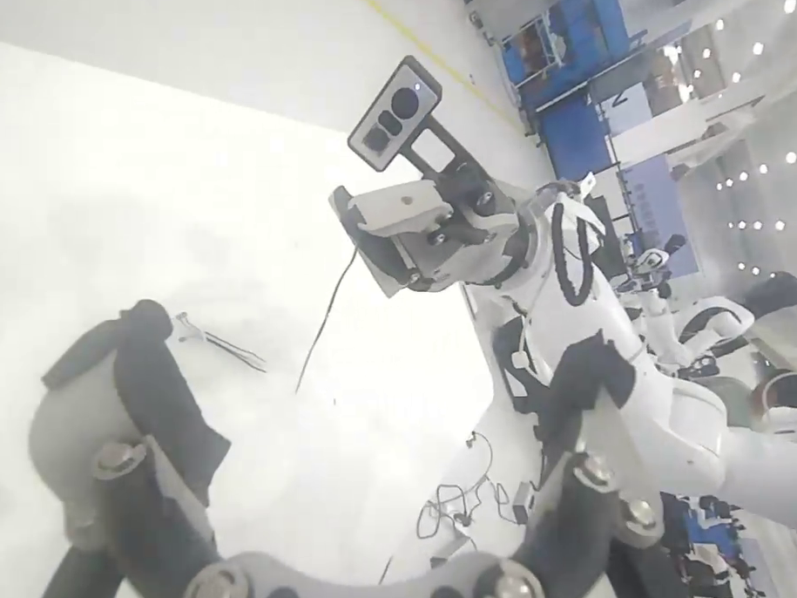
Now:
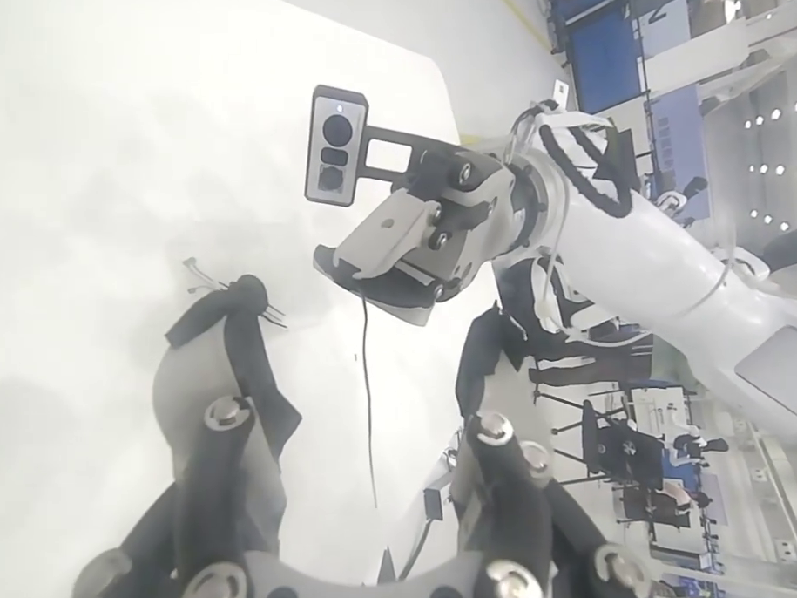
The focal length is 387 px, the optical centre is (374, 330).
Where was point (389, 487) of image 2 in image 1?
[373, 534]
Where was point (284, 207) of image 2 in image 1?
[268, 272]
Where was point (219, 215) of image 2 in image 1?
[209, 280]
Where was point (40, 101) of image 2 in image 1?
[68, 198]
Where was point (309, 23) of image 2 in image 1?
[292, 128]
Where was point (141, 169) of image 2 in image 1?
[145, 245]
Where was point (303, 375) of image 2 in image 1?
[284, 420]
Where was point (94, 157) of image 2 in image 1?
[107, 237]
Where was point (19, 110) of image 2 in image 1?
[51, 205]
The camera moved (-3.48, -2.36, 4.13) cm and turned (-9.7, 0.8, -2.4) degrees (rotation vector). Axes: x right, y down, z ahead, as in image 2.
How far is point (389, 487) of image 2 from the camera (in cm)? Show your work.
Same point in image 1: (373, 534)
Lens distortion: small
With the camera's turn undone = (373, 534) rotated by (9.7, -0.8, 2.4) degrees = (361, 456)
Parallax in y = 456 - 487 = -31 px
Pixels from centre = 456 - 330 = 126 px
Depth = (focal length × move down - pixels from centre × move ahead) / parallax = (387 × (-2.36) - 126 × 4.13) / (-31) = (-913.32 - 520.38) / (-31) = -1433.7 / (-31) = 46.2 cm
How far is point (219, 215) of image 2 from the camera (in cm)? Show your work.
Same point in image 1: (209, 280)
Lens distortion: small
With the camera's turn undone = (209, 280) rotated by (9.7, -0.8, 2.4) degrees = (200, 203)
Parallax in x = 200 - 219 = -19 px
Pixels from centre = 200 - 374 = -174 px
Depth = (focal length × move right - pixels from centre × move ahead) / parallax = (387 × (-3.48) - (-174) × 4.13) / (-19) = (-1346.76 - (-718.62)) / (-19) = -628.14 / (-19) = 33.1 cm
